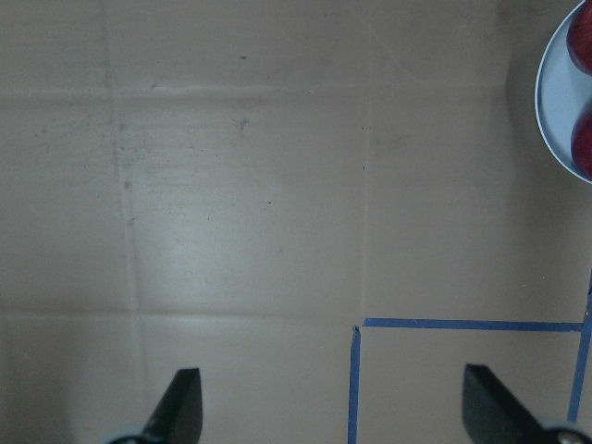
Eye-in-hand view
> Answer this for the image: pixel (322, 388) closer to the camera than pixel (474, 122)? Answer yes or no.
no
> Pixel (292, 69) is how far from the camera?
406 mm from the camera.
> At what distance from the camera does pixel (567, 291) appear?
Pixel (567, 291) sits about 438 mm away.
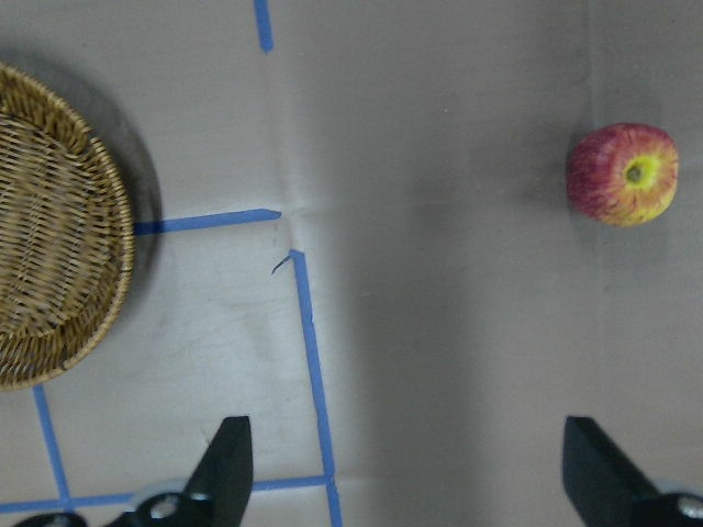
> Pixel (46, 178) is how far from the camera?
387 mm from the camera.
> At what distance from the camera does pixel (688, 305) appear?
Pixel (688, 305) sits about 420 mm away.
